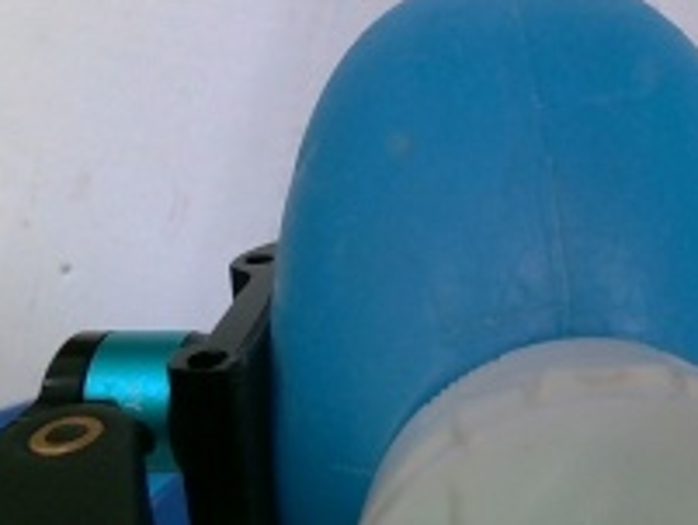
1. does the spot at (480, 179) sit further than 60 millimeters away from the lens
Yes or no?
Yes
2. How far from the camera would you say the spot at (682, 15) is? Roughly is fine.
Close to 329 millimeters.
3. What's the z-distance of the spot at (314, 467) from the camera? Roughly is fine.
Depth: 82 millimeters.
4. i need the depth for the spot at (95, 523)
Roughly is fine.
I'd say 65 millimeters.
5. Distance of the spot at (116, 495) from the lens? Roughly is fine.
Its depth is about 68 millimeters.
